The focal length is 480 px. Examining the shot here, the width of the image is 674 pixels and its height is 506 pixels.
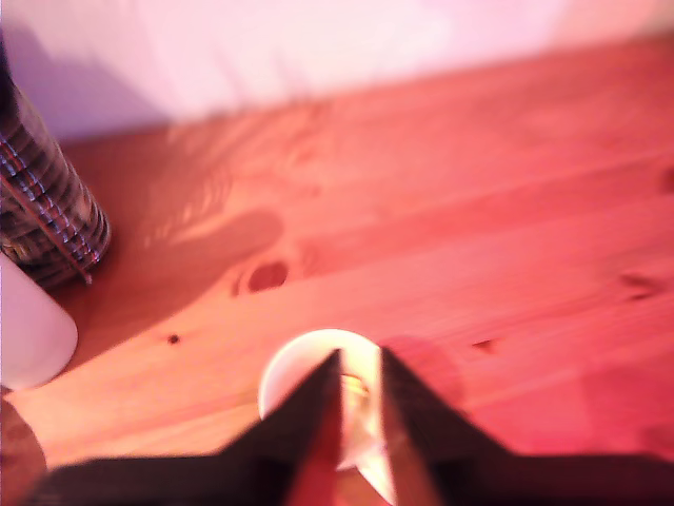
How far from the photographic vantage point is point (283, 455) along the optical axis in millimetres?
78

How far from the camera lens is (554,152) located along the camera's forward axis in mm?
480

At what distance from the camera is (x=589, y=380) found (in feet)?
1.168

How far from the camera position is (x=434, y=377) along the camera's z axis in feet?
1.182

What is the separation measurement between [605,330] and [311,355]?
0.241 meters

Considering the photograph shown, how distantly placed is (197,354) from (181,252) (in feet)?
0.328

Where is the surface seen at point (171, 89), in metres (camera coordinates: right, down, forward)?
(-0.166, -0.166, 0.487)

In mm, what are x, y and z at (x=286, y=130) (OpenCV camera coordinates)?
(-52, -131, 508)

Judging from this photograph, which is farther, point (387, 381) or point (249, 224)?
point (249, 224)

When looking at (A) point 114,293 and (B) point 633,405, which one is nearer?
(B) point 633,405

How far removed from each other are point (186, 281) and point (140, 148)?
17.7 cm

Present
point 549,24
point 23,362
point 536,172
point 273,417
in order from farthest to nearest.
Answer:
1. point 549,24
2. point 536,172
3. point 23,362
4. point 273,417

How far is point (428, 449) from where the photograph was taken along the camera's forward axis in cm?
8.1

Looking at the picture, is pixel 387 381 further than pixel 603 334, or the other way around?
pixel 603 334

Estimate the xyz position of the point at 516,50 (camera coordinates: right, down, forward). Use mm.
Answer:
(210, -236, 559)

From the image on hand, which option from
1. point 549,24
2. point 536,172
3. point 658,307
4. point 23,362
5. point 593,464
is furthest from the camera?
point 549,24

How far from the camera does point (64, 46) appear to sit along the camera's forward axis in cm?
42.5

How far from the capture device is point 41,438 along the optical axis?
343 mm

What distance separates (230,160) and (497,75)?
317mm

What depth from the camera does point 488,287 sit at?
0.400 metres

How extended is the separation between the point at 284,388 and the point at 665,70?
562 mm

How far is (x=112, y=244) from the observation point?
43.3 centimetres

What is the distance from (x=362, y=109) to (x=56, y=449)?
416 mm
